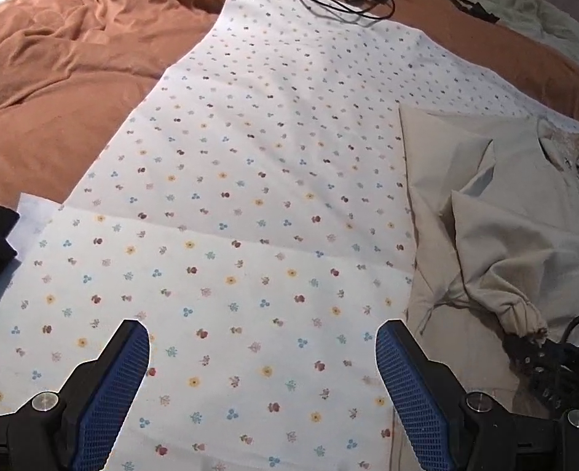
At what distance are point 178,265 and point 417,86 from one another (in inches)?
17.64

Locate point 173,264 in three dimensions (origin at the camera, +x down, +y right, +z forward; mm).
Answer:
(22, -86, 272)

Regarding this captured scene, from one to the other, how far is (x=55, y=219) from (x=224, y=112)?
0.694 feet

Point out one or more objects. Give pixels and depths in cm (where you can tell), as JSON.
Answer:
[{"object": "orange quilt", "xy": [61, 32], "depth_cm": 40.3}, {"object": "large beige jacket", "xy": [528, 216]}, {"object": "white floral sheet", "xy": [233, 229], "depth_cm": 30.6}]

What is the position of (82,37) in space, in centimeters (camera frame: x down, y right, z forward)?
(-29.1, -29.9, 43.7)

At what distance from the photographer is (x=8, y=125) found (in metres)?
0.325

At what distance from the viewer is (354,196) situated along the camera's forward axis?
0.358m

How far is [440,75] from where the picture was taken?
1.778ft

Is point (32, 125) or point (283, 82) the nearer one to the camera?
point (32, 125)

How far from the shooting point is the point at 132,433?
0.633 ft

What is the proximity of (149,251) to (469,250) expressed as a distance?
274mm

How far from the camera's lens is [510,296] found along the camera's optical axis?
292mm

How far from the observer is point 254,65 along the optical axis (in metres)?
0.463

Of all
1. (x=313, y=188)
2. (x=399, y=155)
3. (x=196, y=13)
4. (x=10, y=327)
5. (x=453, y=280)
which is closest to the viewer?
(x=10, y=327)

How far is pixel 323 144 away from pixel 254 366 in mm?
246

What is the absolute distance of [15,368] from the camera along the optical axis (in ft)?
0.635

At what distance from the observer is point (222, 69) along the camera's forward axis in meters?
0.446

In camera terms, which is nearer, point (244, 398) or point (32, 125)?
point (244, 398)
